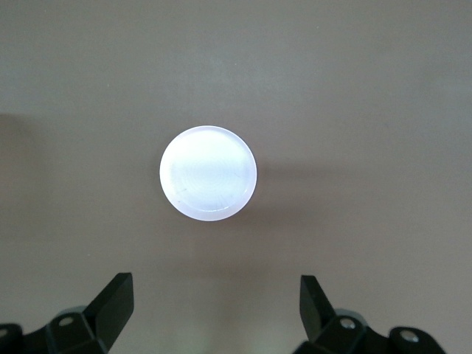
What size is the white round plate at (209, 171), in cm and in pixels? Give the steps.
Real size: about 18.4 cm
Opposite edges: (160, 173), (256, 173)
Size in the image = 256 - 160 = 96 px
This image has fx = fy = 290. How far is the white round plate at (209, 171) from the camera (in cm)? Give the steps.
Depth = focal length * real size / size in the image = 290 * 18.4 / 96 = 55.6 cm
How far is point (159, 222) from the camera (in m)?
0.583
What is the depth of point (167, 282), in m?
0.608
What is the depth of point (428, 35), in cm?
50.8
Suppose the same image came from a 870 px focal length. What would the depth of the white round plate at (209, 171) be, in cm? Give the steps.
Depth = focal length * real size / size in the image = 870 * 18.4 / 96 = 166.7 cm
